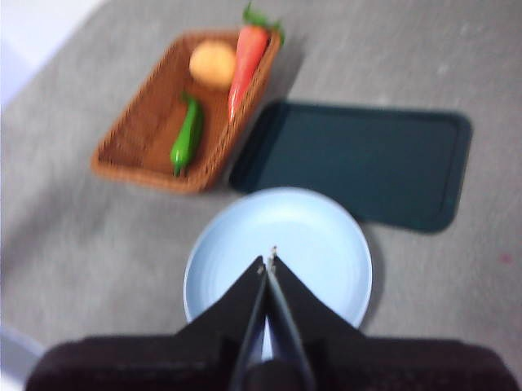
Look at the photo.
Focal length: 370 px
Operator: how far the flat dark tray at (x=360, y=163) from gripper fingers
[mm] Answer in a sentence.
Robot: The Euclidean distance from the gripper fingertips to the flat dark tray at (x=360, y=163) is 341 mm.
